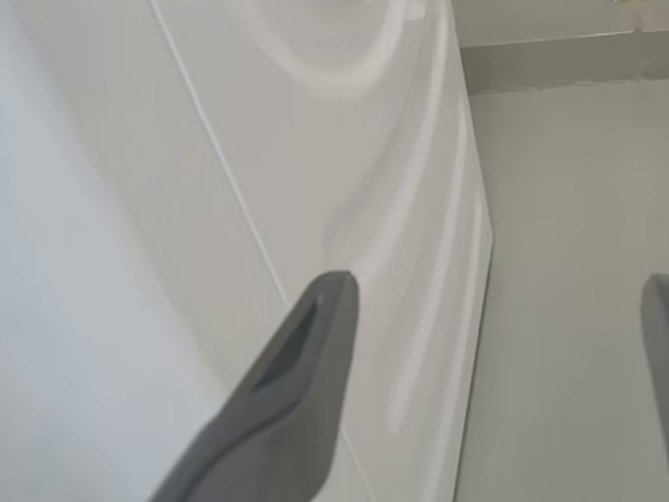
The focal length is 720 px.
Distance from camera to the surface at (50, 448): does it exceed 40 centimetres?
no
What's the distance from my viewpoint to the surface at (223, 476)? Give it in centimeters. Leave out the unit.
8
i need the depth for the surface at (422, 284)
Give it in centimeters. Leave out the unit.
50
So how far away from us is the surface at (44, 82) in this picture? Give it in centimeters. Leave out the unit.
19
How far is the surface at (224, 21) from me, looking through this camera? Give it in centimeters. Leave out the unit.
26
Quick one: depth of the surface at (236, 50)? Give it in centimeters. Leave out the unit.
27
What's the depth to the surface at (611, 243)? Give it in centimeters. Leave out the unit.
74
